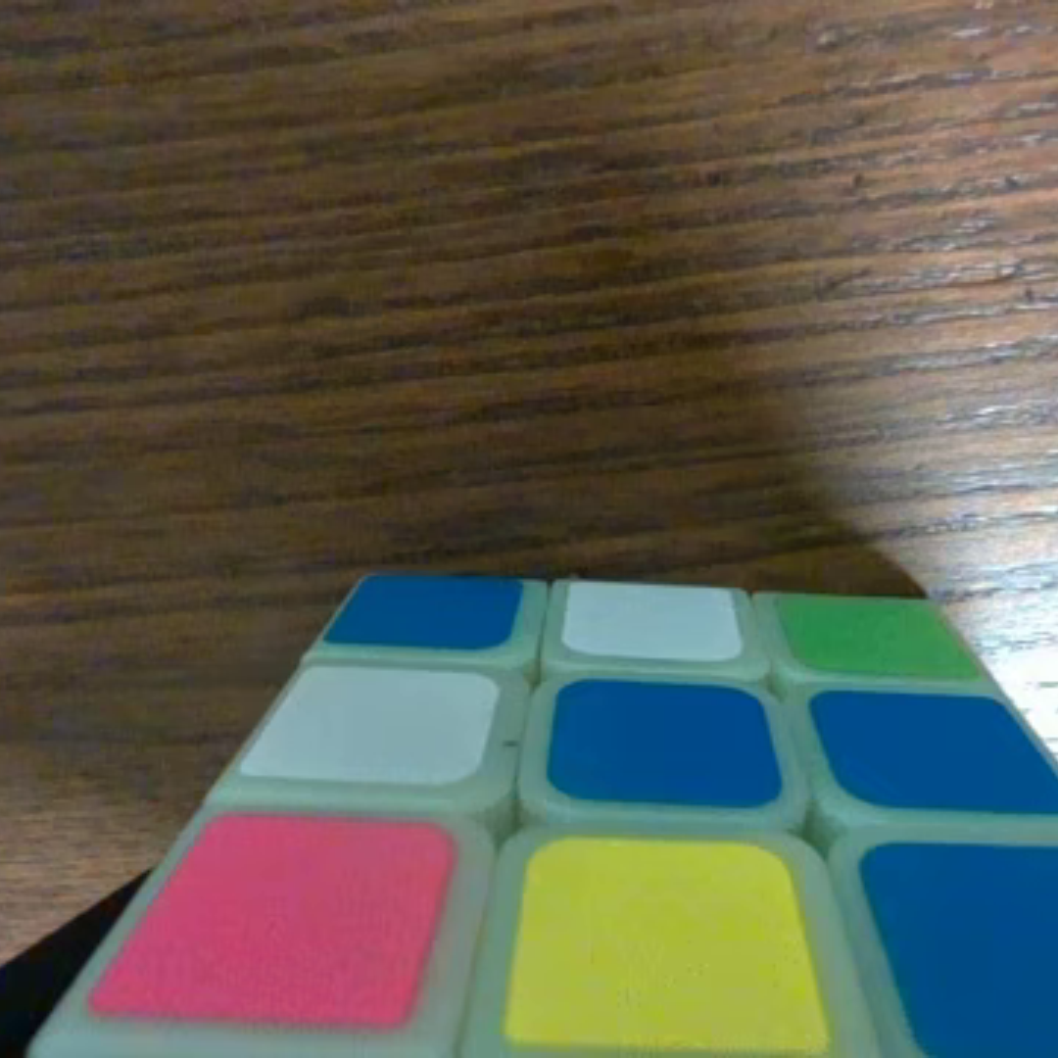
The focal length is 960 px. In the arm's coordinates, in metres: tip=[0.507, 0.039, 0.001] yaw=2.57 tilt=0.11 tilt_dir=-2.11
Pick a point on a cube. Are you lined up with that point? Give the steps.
Cube: pixel (659, 938)
Where the gripper would land: (607, 826)
Gap right in the image ≈ 0.003 m
Gap up in the image ≈ 0.027 m (as if seen from straight overhead; perspective puts the point's pixel below the landing spot)
Image right, in the arm's axes = (cos(yaw), sin(yaw)) = (cos(2.57), sin(2.57)) = (-0.841, 0.541)
Image up, in the arm's axes = (-sin(yaw), cos(yaw)) = (-0.541, -0.841)
Move = gap right × image right + gap up × image up = 0.003 × (-0.841, 0.541) + 0.027 × (-0.541, -0.841) = (-0.017, -0.021) m
Target = tip + move = (0.507, 0.039) + (-0.017, -0.021) = (0.490, 0.018) m
Distance to move = √((-0.017)² + (-0.021)²) = 0.027 m
Lined up (within 0.02 m)? 0.027 ≥ 0.02, so no
